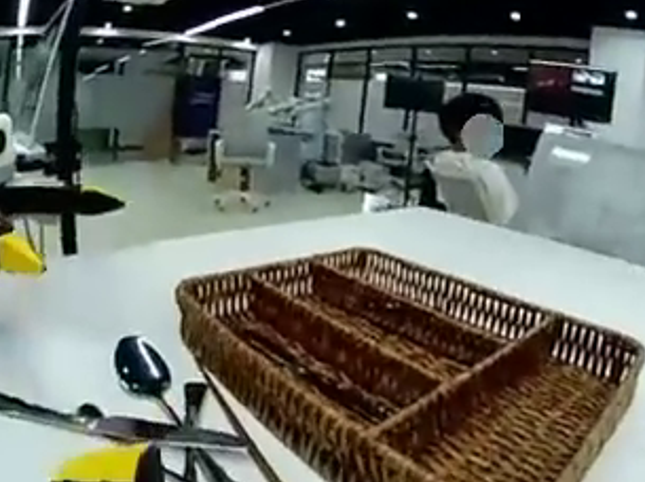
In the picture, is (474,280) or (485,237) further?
(485,237)

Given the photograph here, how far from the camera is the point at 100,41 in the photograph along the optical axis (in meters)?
5.027

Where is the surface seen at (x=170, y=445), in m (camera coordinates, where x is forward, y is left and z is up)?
(0.261, 0.106, -0.131)

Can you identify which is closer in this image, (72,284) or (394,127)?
(72,284)

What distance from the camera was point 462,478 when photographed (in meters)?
0.231

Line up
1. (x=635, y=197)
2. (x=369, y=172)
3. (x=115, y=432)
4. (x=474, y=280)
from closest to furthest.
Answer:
1. (x=115, y=432)
2. (x=474, y=280)
3. (x=635, y=197)
4. (x=369, y=172)

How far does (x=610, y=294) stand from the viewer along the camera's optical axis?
0.580m

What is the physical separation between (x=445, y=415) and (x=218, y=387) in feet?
0.577

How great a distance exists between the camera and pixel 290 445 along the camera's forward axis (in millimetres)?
269

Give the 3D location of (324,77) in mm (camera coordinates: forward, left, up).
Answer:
(5770, 29, 2206)

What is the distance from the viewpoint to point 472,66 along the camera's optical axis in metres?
5.204

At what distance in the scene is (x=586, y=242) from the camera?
0.896 m

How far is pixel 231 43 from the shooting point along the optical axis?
5.861 meters

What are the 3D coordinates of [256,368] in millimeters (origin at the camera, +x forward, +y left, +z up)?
(286, 45, -83)

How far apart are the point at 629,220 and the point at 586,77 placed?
7.342 feet

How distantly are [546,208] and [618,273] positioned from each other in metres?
0.335

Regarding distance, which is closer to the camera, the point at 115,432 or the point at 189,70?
the point at 115,432

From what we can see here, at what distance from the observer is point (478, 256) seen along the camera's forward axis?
29.09 inches

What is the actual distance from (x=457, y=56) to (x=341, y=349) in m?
5.763

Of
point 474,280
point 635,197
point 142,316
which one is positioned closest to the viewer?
point 142,316

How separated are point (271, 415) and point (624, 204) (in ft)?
2.999

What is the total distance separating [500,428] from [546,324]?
0.118 meters

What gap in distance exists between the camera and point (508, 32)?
4.817 meters
